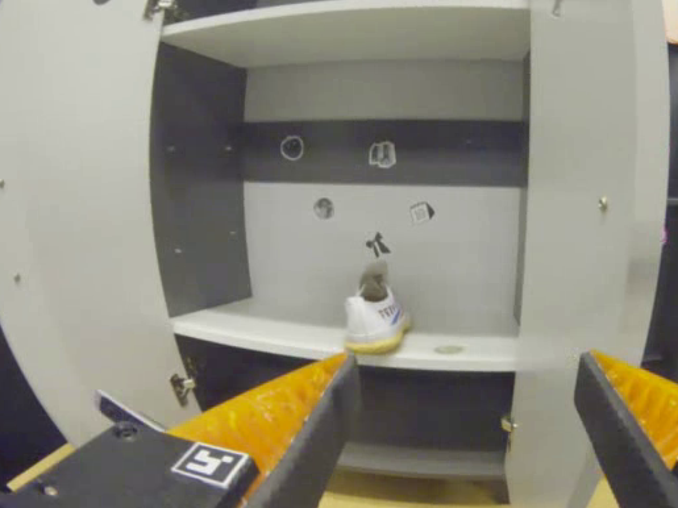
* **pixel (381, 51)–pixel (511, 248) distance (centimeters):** 43
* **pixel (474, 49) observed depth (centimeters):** 52
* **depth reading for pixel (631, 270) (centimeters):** 14
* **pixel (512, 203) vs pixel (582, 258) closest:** pixel (582, 258)
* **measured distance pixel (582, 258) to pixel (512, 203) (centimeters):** 48
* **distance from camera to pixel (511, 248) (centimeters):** 67
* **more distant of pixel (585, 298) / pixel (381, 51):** pixel (381, 51)
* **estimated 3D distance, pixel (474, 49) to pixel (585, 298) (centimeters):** 49
